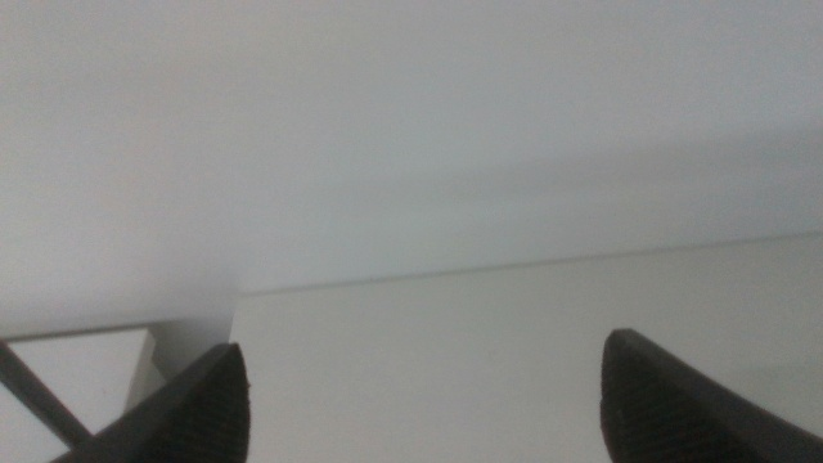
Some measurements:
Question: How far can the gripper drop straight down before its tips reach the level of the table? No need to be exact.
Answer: 43 centimetres

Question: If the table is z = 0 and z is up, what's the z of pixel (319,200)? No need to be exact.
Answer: 14 centimetres

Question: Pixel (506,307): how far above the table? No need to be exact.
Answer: 0 centimetres

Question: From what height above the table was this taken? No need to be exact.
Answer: 53 centimetres

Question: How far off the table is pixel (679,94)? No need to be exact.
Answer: 21 centimetres

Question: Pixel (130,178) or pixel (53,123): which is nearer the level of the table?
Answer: pixel (130,178)

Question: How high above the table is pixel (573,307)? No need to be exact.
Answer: 0 centimetres

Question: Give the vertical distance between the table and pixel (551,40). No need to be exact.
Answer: 28 centimetres

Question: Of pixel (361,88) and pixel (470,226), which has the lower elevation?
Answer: pixel (470,226)

